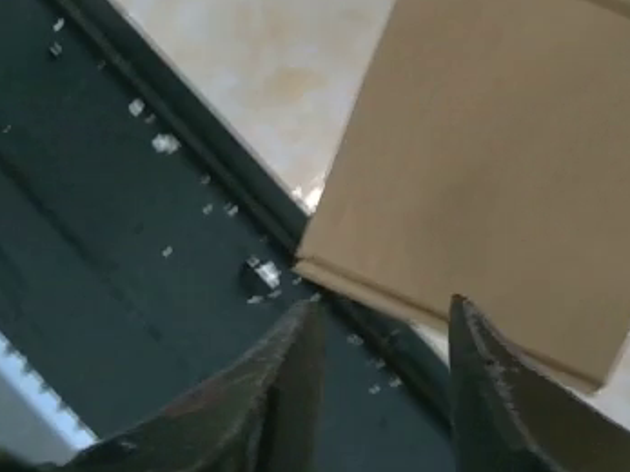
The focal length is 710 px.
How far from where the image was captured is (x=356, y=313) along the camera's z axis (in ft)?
0.932

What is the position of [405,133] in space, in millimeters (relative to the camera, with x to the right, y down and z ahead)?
(26, -30, 204)

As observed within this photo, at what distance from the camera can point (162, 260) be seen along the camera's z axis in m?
0.297

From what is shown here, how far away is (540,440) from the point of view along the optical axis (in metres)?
0.078

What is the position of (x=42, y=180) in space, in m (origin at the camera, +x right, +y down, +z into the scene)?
(-0.109, -0.023, 0.302)

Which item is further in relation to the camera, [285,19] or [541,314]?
[285,19]

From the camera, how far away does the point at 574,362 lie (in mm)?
204

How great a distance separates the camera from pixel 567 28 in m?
0.188

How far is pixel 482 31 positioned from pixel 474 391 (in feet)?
0.418

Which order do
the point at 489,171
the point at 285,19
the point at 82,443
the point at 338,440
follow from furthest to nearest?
1. the point at 82,443
2. the point at 338,440
3. the point at 285,19
4. the point at 489,171

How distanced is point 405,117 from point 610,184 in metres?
0.061

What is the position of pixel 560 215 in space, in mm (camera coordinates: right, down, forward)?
(70, -6, 197)

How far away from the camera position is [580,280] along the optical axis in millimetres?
199

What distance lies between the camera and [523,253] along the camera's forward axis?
0.201 meters

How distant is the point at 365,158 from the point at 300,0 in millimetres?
90

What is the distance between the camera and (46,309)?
31.0 centimetres

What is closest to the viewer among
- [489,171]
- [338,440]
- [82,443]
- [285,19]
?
[489,171]

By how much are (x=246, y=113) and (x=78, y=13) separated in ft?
0.255

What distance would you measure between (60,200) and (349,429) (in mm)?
149

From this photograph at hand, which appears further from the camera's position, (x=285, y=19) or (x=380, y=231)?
(x=285, y=19)

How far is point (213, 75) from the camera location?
0.922ft

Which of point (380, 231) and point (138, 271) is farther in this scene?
point (138, 271)

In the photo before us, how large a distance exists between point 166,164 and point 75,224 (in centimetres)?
4.6
